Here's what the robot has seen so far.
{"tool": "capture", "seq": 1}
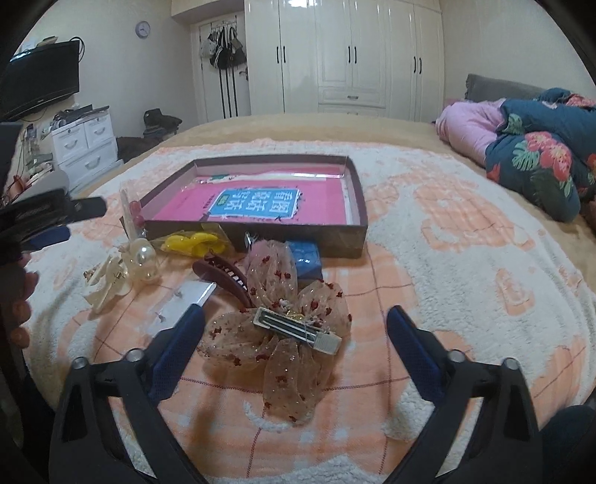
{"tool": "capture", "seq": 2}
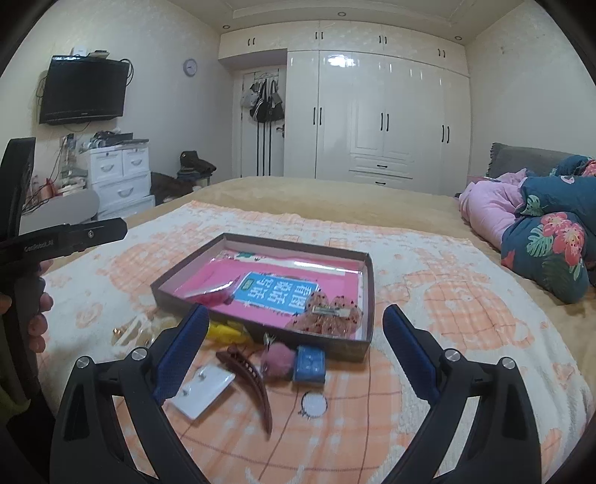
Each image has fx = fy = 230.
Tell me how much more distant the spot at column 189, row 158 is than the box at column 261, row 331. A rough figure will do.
1.98 meters
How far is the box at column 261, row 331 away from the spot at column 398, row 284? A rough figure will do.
0.26 meters
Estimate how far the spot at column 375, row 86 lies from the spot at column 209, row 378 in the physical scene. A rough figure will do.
2.98 meters
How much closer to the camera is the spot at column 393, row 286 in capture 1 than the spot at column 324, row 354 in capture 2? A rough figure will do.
0.05 meters
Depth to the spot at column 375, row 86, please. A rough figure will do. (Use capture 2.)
2.12 meters
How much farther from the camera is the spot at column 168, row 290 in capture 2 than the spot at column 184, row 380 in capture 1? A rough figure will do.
0.20 meters
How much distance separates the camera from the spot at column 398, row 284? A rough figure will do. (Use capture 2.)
0.37 meters
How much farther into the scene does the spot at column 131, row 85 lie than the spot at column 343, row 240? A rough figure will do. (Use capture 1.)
1.21 meters
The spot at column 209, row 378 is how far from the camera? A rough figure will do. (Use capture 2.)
0.19 meters
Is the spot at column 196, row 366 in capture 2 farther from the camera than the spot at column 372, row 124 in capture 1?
No
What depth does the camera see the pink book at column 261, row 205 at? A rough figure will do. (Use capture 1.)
0.31 meters
